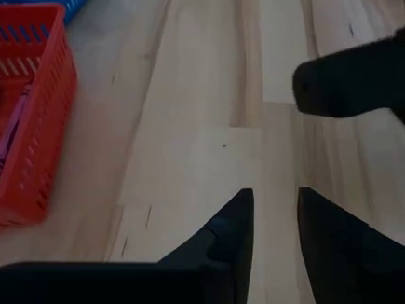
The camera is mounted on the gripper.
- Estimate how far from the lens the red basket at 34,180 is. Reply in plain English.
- The camera's distance to the red basket at 34,180 comes out to 16.9 cm.
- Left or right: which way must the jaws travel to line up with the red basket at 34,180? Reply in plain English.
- To line up with the red basket at 34,180, the gripper must shift left.
